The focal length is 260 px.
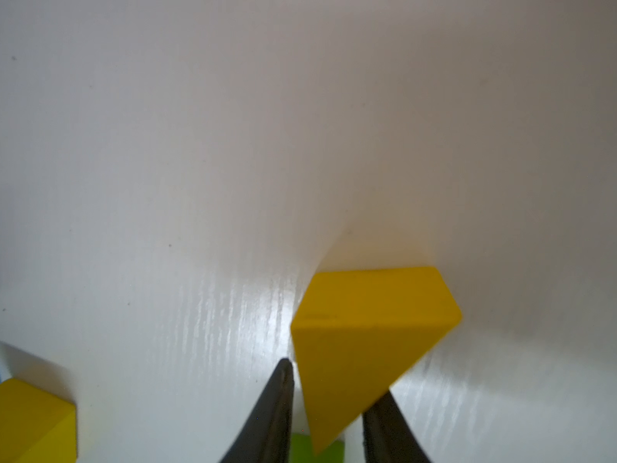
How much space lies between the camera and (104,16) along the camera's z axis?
0.09 meters

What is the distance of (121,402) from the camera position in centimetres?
12.9

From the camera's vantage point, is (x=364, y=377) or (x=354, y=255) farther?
(x=354, y=255)

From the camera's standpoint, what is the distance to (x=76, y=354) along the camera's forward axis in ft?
0.41

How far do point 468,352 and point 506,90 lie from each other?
3.23 inches

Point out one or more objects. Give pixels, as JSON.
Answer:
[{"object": "yellow wedge", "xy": [367, 328]}]

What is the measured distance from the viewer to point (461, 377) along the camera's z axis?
0.10 metres

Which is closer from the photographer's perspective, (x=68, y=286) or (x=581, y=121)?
(x=581, y=121)

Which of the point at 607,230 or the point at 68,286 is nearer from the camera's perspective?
the point at 607,230

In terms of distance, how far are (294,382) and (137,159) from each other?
0.331 ft

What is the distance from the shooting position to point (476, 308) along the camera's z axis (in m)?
0.09

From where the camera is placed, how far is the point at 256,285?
102 millimetres

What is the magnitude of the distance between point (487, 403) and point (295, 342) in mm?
83

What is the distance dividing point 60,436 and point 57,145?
0.12 metres

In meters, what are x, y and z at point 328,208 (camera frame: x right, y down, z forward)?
(0.007, -0.007, 0.090)

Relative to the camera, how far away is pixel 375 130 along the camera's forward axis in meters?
0.08

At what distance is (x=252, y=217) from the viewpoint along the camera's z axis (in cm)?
9.5

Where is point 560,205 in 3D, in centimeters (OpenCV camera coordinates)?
(7.8, -0.7, 7.6)
